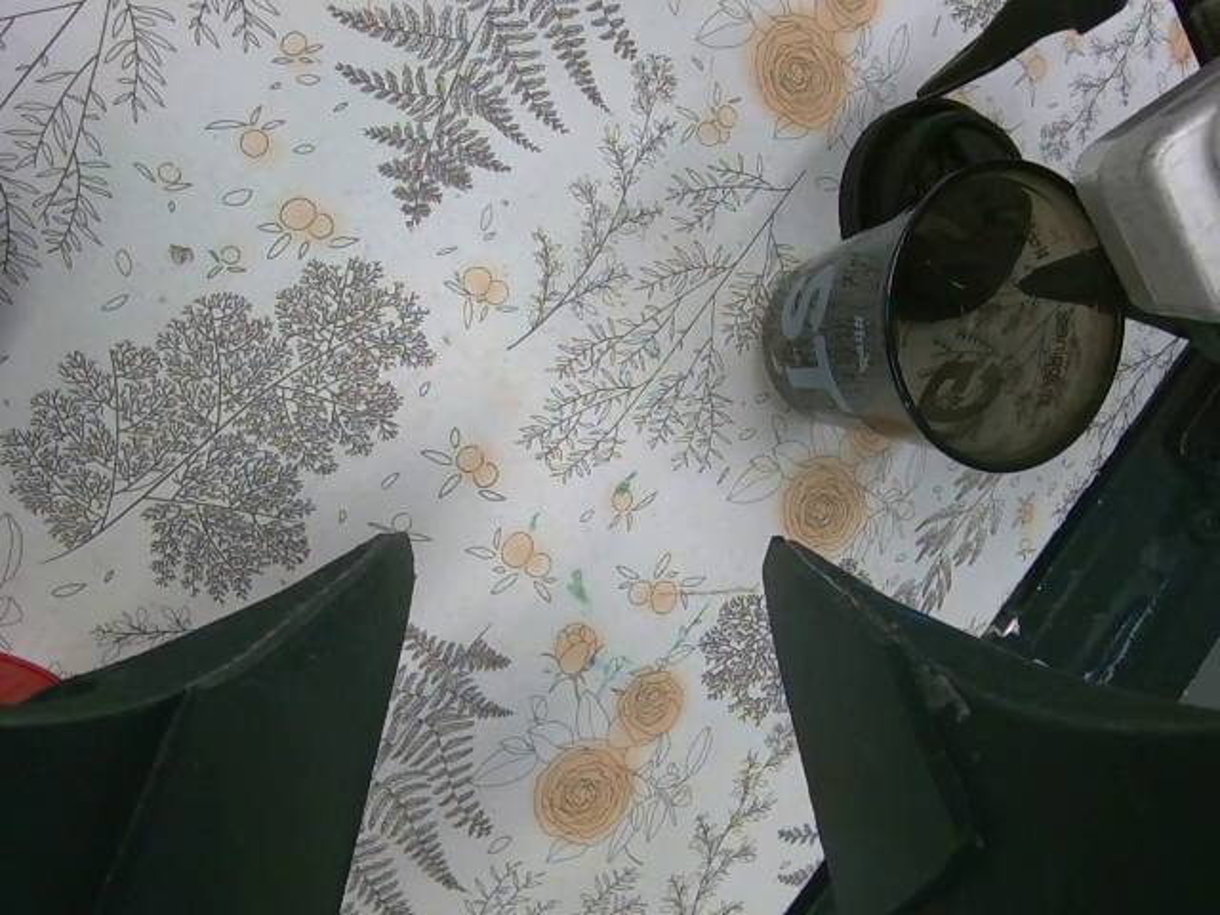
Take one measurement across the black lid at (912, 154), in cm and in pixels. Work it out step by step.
True size ≈ 6.5 cm
Opposite edges: (842, 188), (988, 118)
Apparent size = √((988 - 842)² + (188 - 118)²) = 162 px
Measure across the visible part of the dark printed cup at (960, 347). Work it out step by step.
True size ≈ 8.3 cm
Opposite edges: (884, 223), (1033, 465)
Apparent size = √((1033 - 884)² + (465 - 223)²) = 284 px
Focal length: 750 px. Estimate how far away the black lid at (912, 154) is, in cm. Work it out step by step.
Distance = focal length · true size / apparent size = 750 · 6.5 / 162 = 30.1 cm
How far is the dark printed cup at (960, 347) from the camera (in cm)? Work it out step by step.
Distance = focal length · true size / apparent size = 750 · 8.3 / 284 = 21.9 cm
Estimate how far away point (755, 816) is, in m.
0.309
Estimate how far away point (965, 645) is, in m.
0.091
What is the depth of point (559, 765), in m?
0.280
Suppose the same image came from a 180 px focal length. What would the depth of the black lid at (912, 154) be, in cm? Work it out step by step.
Distance = focal length · true size / apparent size = 180 · 6.5 / 162 = 7.2 cm
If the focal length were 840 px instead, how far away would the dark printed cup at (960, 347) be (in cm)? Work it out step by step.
Distance = focal length · true size / apparent size = 840 · 8.3 / 284 = 24.5 cm
